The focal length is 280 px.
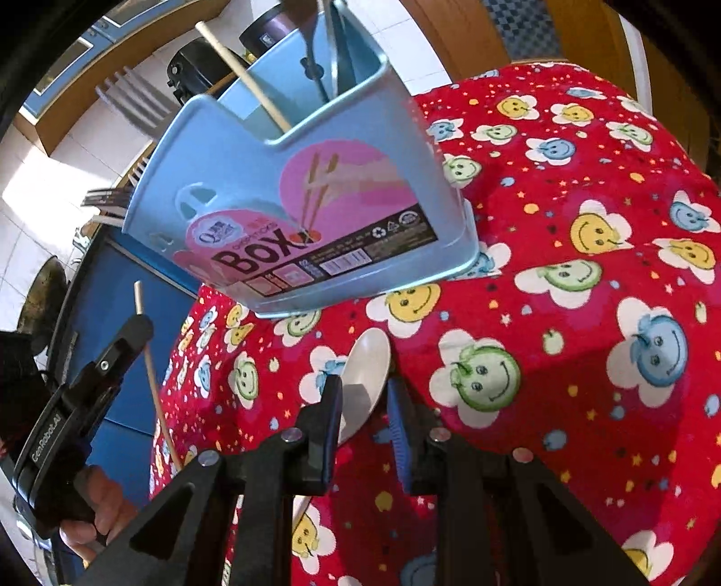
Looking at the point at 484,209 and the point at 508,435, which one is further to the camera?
the point at 484,209

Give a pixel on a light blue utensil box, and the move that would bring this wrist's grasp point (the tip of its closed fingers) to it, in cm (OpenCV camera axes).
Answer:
(311, 199), offset (-2.1, -8.3, -2.4)

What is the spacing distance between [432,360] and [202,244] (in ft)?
0.438

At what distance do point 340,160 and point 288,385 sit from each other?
12.2cm

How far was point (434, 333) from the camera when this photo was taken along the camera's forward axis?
0.381ft

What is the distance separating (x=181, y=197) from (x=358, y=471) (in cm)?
15.2

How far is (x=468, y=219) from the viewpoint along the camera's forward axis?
0.140 m

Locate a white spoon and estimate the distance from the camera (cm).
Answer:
[365,388], 12.2 cm

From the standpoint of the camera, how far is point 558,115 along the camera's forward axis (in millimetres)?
135

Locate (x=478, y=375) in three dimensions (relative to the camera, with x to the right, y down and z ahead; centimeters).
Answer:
(4.6, 2.4, 10.0)

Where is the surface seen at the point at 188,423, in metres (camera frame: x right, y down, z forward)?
(-0.169, 0.108, 0.216)

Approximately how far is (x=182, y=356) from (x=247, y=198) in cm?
27.9

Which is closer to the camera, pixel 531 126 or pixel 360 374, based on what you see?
pixel 360 374

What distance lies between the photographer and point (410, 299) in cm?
13.1

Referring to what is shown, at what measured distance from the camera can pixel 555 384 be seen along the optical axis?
0.261 ft

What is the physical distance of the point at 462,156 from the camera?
177 millimetres

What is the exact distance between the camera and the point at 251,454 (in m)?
0.069

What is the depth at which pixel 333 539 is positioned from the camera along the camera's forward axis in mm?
98
